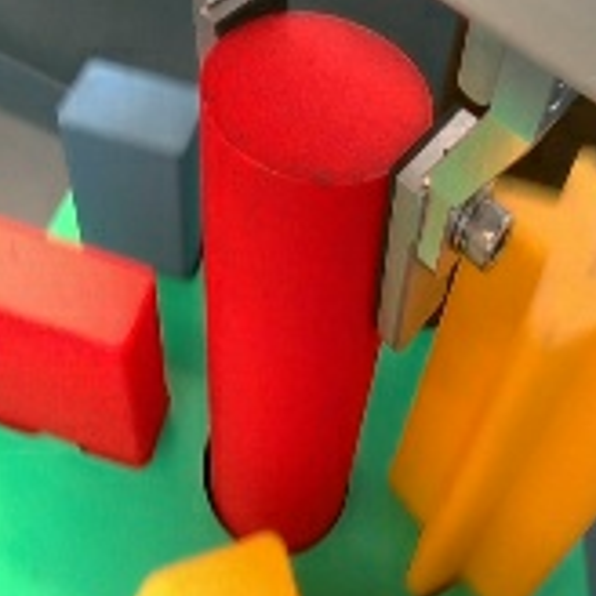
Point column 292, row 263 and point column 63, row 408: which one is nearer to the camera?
point column 292, row 263
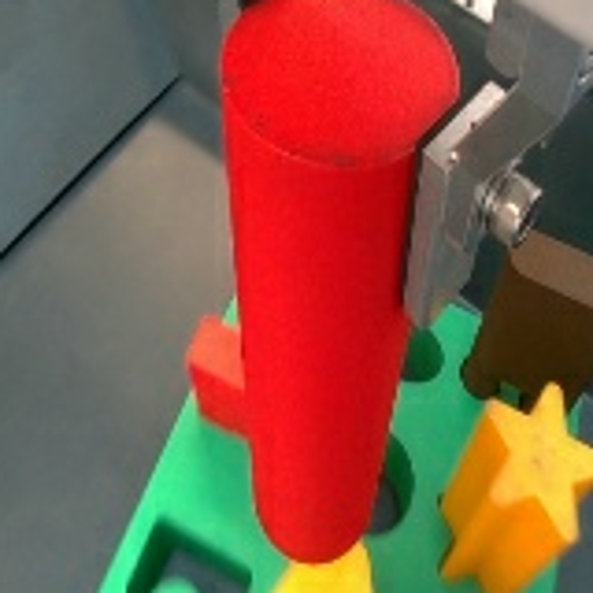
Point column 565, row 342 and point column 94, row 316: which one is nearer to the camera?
point column 565, row 342
